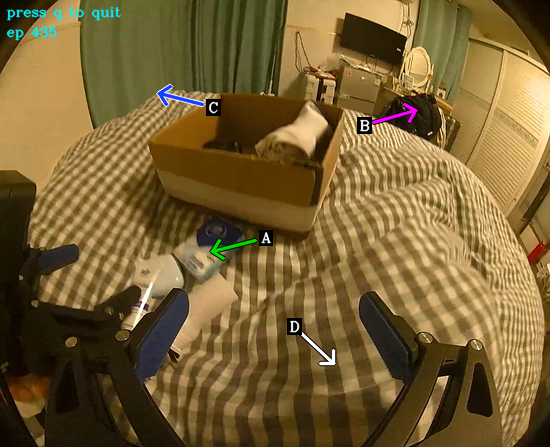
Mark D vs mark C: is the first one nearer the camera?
Yes
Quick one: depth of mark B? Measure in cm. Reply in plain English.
Relative to the camera, mark B sits at a depth of 100.6 centimeters.
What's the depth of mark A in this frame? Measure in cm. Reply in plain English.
Measured from the camera, mark A is 22.3 centimeters away.
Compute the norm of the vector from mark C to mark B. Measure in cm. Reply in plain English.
As the crow flies, mark C to mark B is 144.9 centimeters.
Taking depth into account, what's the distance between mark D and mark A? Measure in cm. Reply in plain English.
The straight-line distance between mark D and mark A is 16.5 centimeters.
